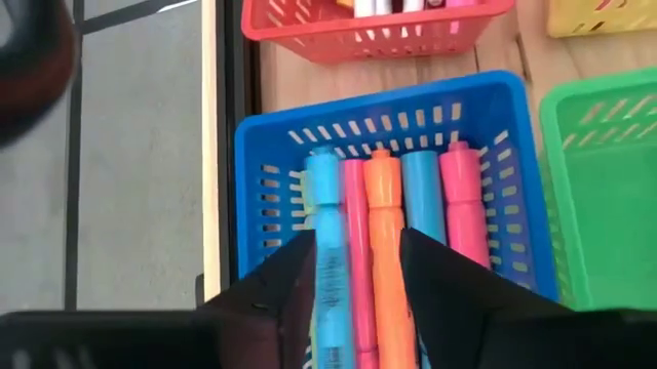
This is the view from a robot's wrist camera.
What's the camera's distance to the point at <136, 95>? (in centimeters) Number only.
135.1

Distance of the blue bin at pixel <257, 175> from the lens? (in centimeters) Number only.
15.0

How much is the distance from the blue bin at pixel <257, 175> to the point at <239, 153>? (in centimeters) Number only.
1.3

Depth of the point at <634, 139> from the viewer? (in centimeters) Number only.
14.1

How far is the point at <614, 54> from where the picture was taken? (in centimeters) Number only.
15.1

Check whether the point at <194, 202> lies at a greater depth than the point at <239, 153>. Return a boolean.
True

